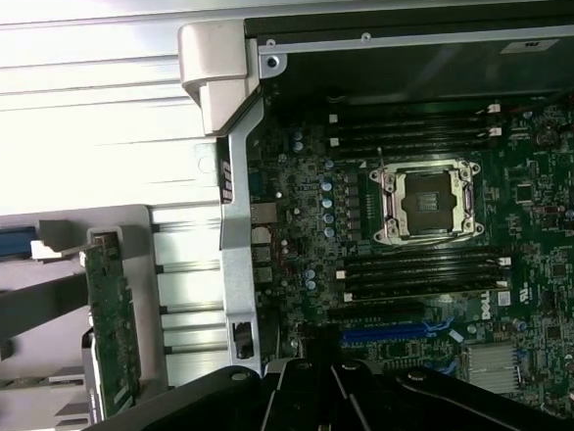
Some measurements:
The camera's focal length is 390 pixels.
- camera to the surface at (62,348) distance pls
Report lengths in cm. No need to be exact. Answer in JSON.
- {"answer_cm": 37}
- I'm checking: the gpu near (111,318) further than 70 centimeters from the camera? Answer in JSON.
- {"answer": false}
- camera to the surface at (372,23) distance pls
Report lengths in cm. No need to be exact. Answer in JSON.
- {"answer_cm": 20}
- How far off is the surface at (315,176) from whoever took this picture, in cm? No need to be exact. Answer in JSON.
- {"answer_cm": 35}
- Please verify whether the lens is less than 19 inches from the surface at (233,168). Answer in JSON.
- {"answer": true}
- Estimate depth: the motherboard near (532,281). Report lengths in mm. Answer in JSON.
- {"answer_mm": 349}
